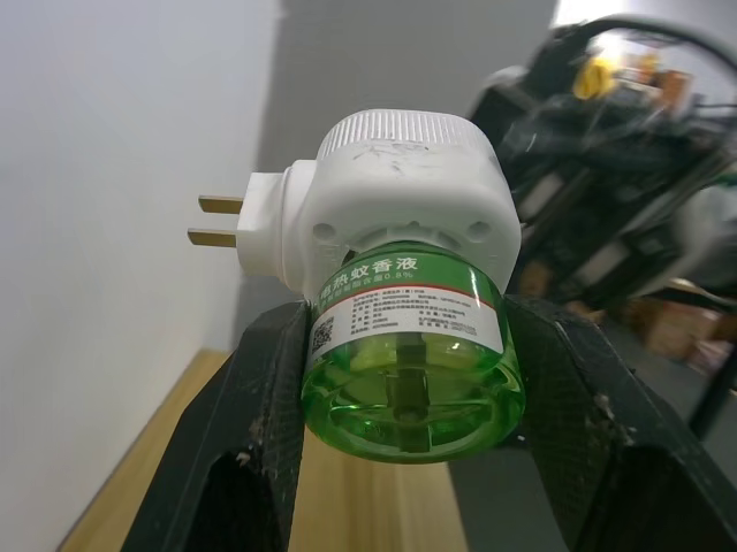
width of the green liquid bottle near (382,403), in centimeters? 3.6
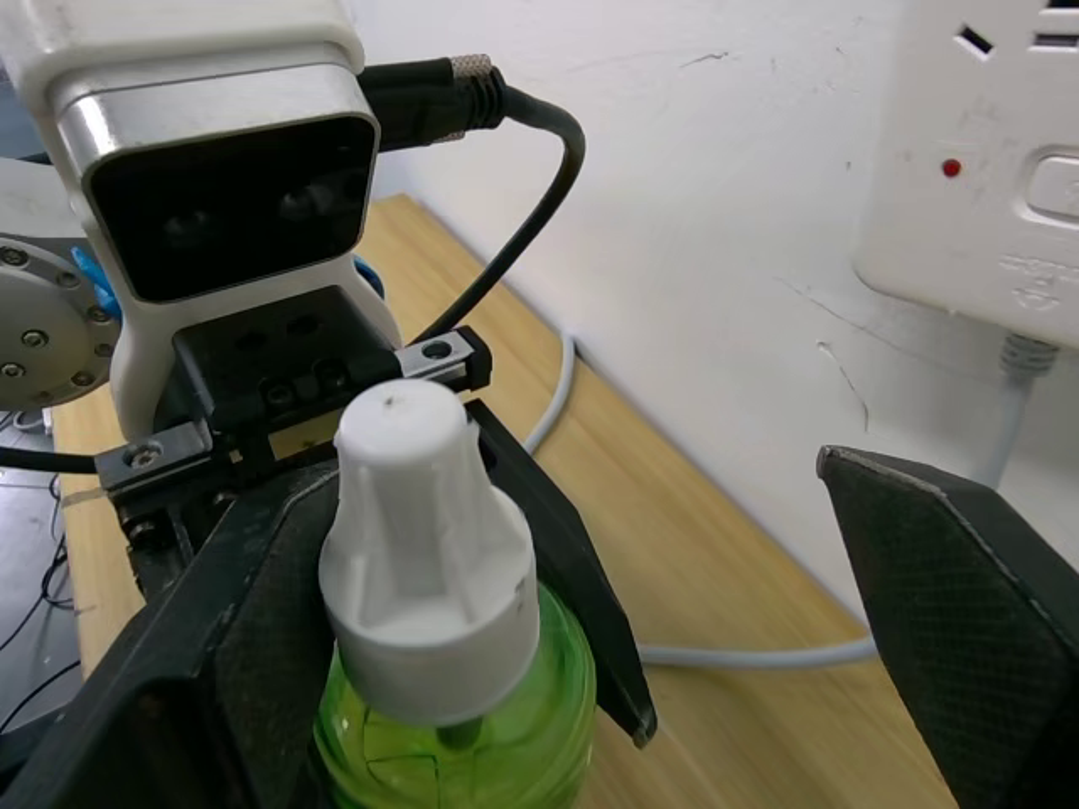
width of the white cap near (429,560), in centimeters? 2.5
